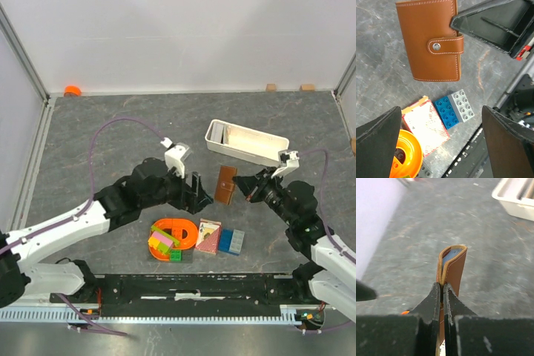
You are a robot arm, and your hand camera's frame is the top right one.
(1) Can you see if the card holder at [429, 41] is left of the fingertips?
Solution: yes
(2) Along the gripper's forward direction, how far do the fingertips have left to the card holder at [429, 41] in inches?
Solution: Close to 3.6 inches.
